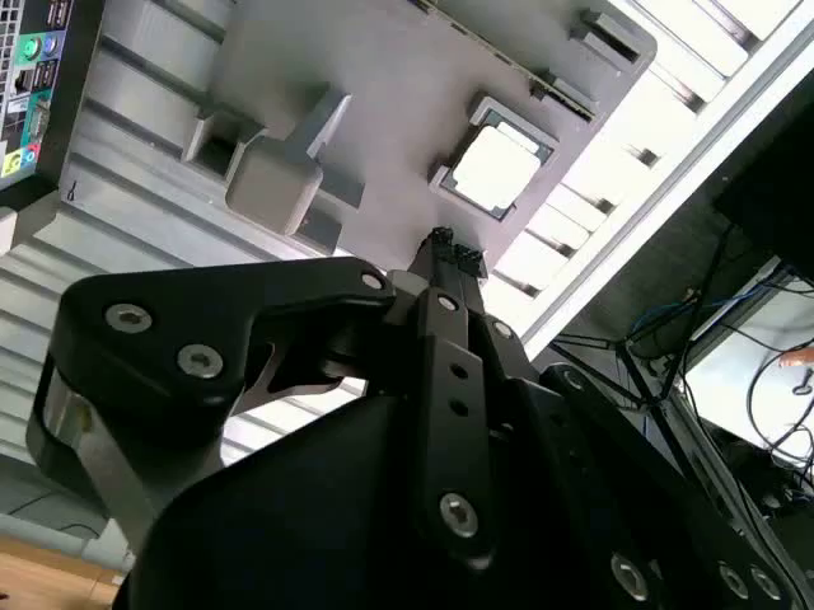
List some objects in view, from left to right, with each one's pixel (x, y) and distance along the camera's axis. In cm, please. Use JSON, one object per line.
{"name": "black computer monitor", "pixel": [47, 46], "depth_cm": 26.8}
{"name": "gray plastic board", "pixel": [412, 79], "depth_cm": 29.6}

